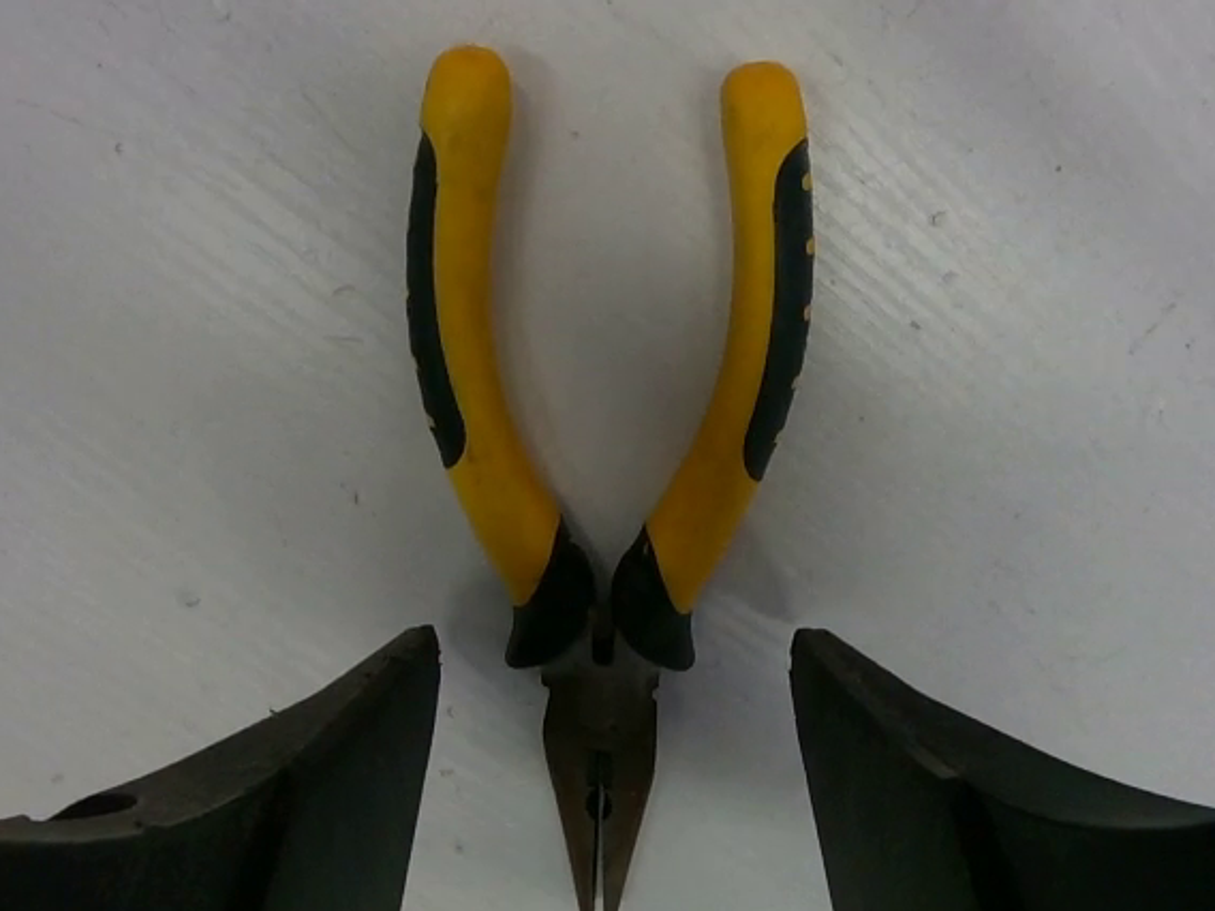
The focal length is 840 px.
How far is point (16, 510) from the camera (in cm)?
14.9
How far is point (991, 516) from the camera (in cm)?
15.1
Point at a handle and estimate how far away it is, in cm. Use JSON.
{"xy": [662, 576], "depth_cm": 14.3}
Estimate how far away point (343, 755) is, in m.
0.098
